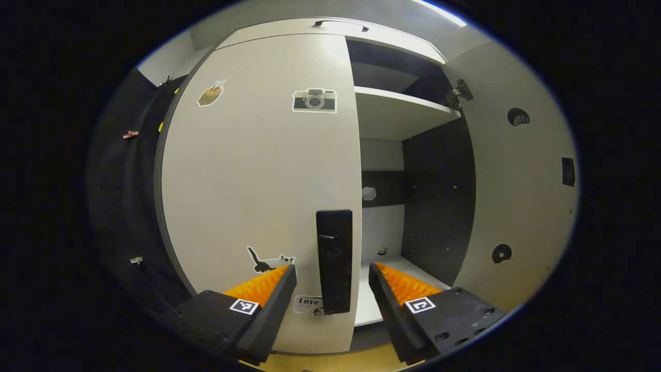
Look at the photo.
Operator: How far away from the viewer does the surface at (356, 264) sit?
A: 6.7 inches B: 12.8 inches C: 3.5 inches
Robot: A
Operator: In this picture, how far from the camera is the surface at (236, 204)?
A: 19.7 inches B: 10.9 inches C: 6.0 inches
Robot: C
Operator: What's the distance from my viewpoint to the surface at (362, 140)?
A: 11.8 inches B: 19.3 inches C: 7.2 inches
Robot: B
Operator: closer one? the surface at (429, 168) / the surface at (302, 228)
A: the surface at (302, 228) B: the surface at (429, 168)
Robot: A
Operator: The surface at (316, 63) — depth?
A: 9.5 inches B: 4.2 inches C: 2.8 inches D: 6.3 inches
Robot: D
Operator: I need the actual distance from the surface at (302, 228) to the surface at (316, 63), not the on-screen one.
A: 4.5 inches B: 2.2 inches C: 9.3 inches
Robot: C
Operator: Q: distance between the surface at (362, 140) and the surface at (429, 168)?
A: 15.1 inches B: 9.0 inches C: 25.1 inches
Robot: B
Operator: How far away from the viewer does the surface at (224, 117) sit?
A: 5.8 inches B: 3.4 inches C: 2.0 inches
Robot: A
